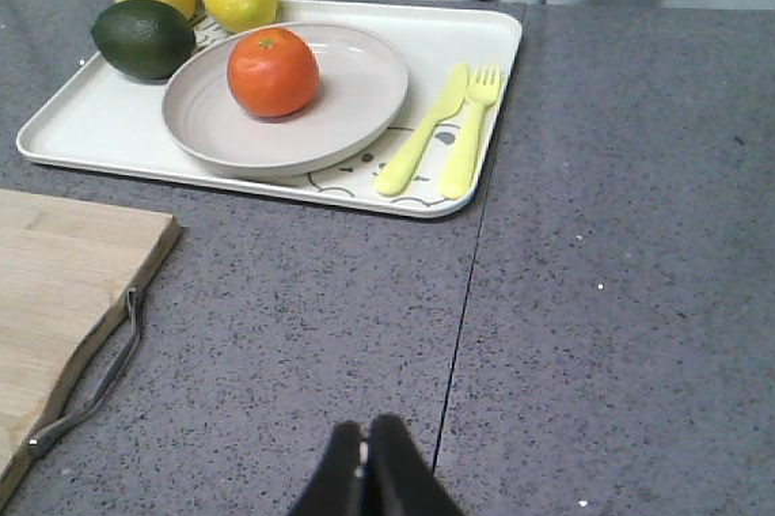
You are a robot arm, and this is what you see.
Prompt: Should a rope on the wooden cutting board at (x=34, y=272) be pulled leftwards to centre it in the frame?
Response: no

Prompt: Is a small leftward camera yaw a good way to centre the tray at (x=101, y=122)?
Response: yes

